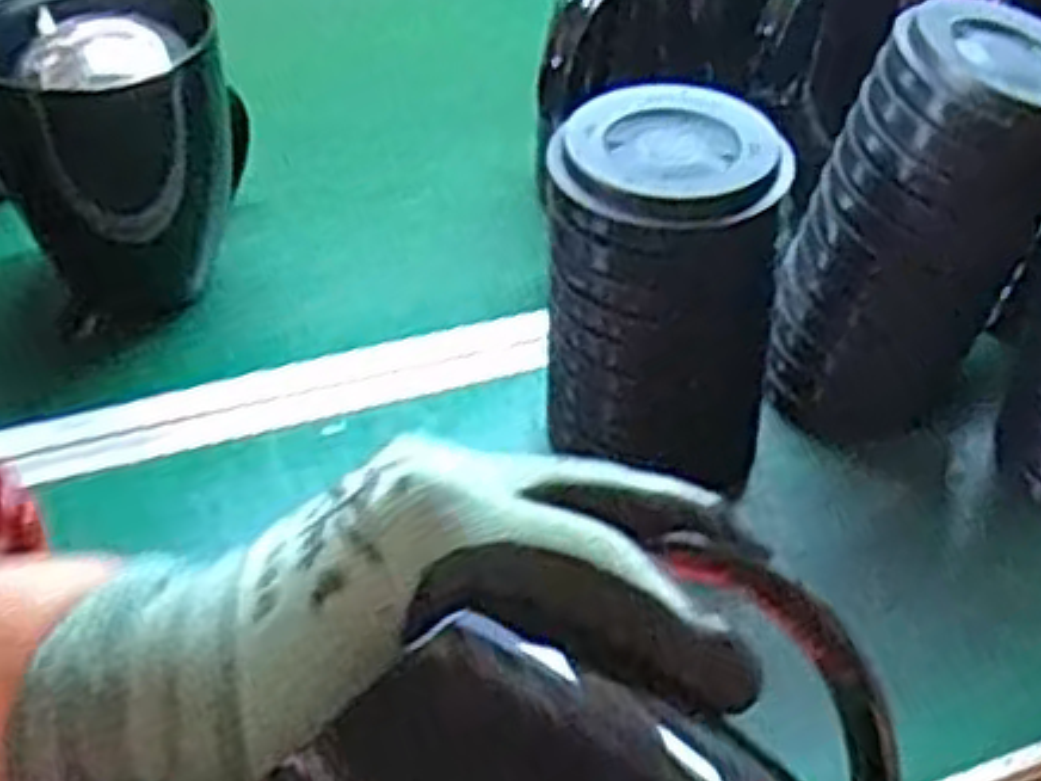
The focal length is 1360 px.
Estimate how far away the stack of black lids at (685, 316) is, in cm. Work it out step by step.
Endpoints: (680, 84), (627, 466)
Real span ≈ 21.0 cm
Span in pixels = √((680 - 627)² + (466 - 84)²) = 386 px
Distance from the camera = focal length · real span / span in pixels = 1360 · 21.0 / 386 = 74.0 cm
